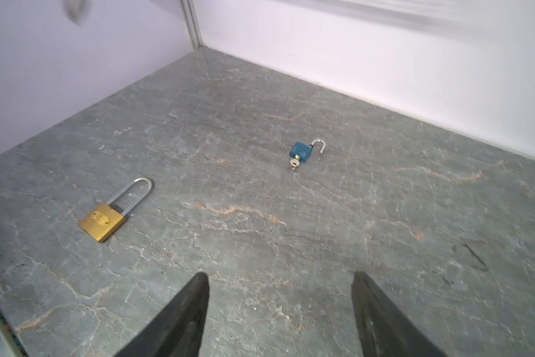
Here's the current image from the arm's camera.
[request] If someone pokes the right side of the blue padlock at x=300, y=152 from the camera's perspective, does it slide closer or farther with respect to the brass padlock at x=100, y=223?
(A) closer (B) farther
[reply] (A) closer
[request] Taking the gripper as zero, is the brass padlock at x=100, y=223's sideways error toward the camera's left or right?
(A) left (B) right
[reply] (A) left
